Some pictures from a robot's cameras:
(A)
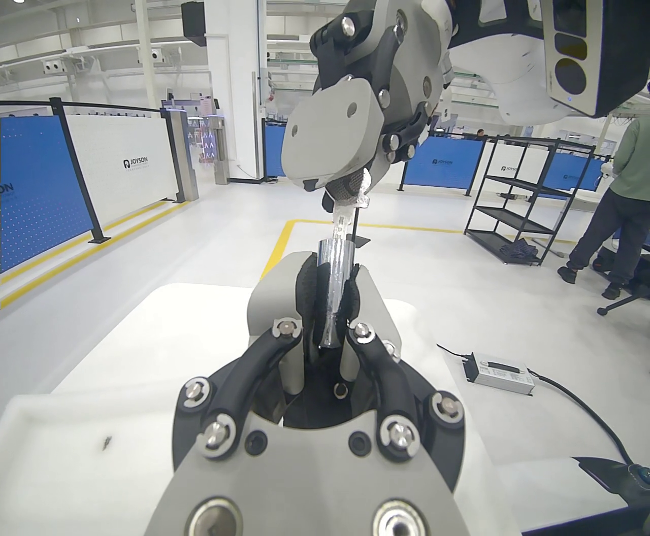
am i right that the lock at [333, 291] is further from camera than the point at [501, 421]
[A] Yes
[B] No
[B]
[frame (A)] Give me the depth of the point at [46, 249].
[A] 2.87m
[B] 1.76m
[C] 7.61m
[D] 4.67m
[B]
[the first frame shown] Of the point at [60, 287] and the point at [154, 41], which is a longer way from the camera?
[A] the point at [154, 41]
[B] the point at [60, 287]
[A]
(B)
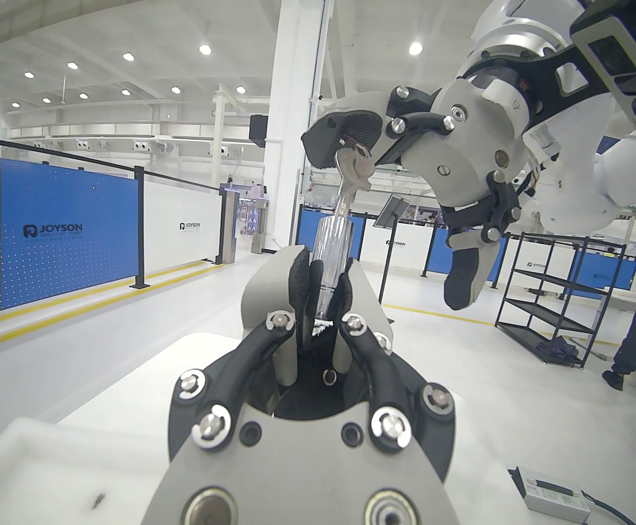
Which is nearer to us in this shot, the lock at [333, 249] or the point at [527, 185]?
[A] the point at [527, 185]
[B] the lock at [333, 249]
[B]
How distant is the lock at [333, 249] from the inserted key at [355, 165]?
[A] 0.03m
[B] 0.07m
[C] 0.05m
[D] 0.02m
[C]
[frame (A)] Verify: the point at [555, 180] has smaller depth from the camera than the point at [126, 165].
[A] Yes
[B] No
[B]
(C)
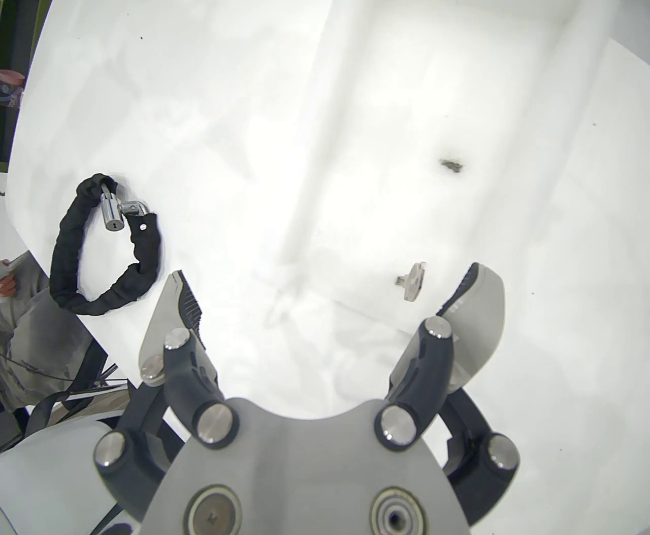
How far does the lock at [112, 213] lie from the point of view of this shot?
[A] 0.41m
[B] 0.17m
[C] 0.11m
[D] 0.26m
[D]
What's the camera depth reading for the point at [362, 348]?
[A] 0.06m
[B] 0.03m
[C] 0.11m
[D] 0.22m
[D]
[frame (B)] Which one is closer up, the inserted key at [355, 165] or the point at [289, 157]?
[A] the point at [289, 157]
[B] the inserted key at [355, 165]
[B]
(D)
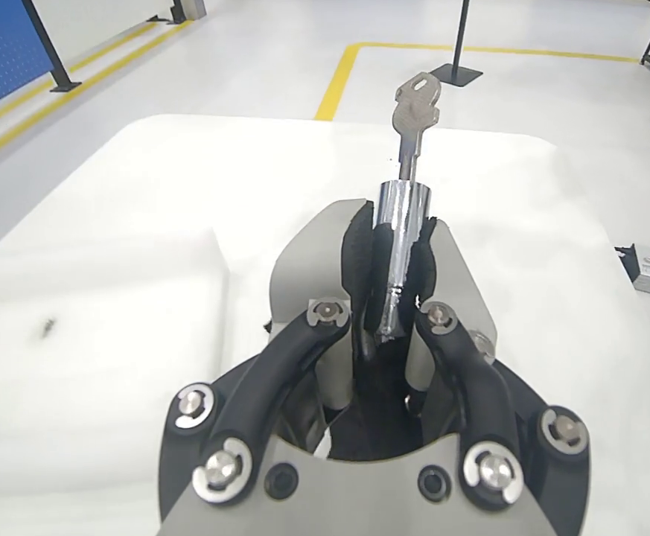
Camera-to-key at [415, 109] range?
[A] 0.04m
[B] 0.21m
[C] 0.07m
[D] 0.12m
[D]
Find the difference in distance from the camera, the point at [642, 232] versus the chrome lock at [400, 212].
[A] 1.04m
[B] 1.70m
[A]
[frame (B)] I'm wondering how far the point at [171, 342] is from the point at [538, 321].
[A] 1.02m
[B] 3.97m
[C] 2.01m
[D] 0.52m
[B]
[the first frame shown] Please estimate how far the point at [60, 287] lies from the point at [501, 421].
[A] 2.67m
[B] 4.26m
[A]
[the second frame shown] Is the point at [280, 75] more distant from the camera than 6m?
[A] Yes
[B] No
[B]
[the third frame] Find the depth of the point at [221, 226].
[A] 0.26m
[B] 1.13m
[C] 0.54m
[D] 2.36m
[A]
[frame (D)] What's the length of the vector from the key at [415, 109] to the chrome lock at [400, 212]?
0.04m
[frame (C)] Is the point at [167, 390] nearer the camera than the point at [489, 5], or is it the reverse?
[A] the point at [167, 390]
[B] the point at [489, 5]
[A]
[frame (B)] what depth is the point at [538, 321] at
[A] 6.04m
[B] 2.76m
[B]
